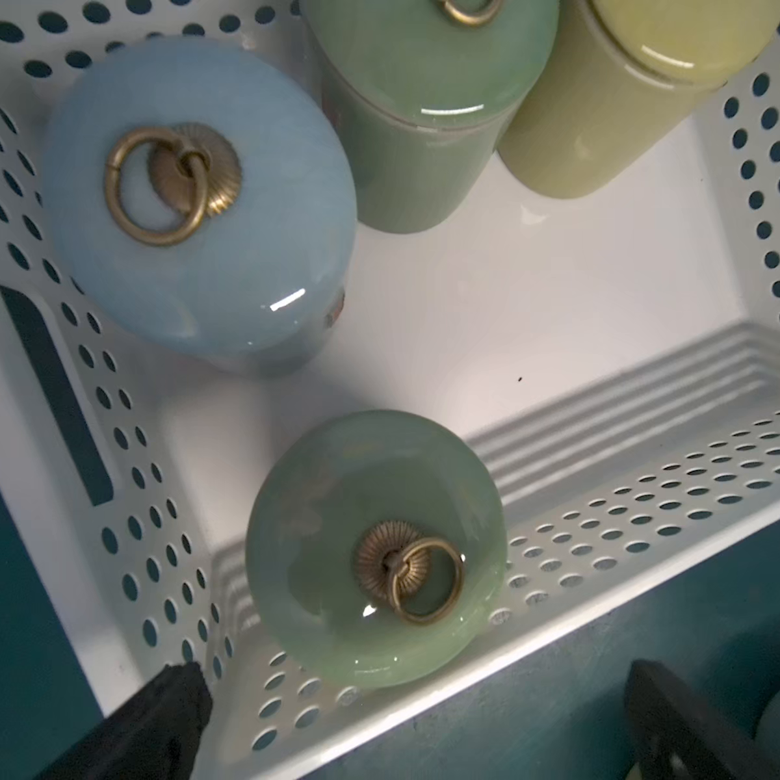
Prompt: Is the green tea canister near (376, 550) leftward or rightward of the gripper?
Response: left

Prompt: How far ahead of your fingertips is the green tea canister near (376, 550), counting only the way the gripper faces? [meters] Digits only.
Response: 0.030

